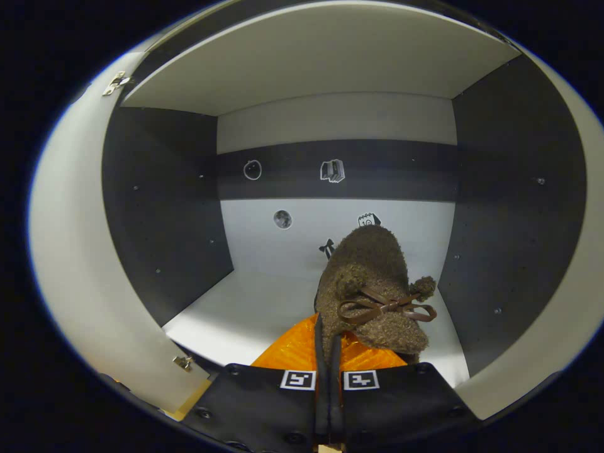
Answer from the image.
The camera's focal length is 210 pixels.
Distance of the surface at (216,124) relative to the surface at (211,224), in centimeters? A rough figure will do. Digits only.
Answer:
27
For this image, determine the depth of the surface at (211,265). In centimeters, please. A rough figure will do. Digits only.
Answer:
43
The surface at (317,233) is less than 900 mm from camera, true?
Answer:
yes
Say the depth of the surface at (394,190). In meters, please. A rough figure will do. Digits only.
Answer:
0.32
